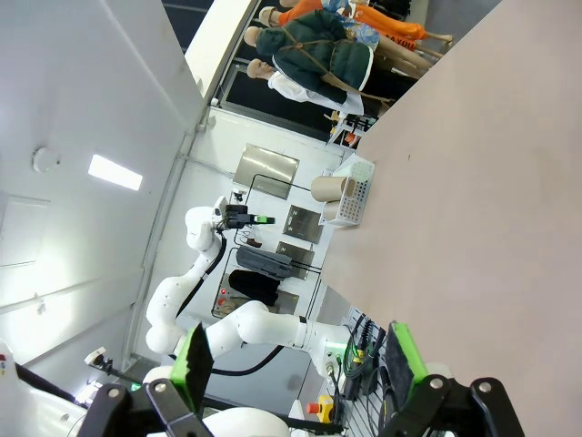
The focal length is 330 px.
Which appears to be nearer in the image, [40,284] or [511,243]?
[511,243]

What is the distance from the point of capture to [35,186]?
1.559 m

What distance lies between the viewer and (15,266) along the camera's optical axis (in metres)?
1.500

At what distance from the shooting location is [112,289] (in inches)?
120.92

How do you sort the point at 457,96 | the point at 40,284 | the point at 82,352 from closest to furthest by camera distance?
the point at 457,96 < the point at 40,284 < the point at 82,352

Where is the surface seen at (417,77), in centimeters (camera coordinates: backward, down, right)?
(-225.8, -118.5, 97.2)

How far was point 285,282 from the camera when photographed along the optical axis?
4.175 metres

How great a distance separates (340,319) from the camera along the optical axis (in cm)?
332.2

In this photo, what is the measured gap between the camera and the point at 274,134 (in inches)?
168.20

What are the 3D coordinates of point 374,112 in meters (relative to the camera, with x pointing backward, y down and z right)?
(-2.465, -0.938, 0.649)

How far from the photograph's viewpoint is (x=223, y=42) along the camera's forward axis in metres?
3.673

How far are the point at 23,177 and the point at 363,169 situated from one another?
180.4cm

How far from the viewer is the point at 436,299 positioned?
43.0cm

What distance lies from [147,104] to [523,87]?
9.862 ft

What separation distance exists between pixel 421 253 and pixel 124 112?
259.0cm

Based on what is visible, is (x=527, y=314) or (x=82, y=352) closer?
(x=527, y=314)

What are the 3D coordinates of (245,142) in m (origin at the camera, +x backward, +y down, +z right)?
(-4.243, -1.164, -0.609)

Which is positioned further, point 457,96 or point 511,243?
point 457,96

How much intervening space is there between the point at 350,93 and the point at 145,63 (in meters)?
1.660

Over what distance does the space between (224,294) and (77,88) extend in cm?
296.9

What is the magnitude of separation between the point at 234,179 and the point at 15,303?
120.58 inches

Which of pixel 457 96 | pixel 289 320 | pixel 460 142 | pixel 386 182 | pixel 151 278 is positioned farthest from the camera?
pixel 151 278

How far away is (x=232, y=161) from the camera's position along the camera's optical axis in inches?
166.24
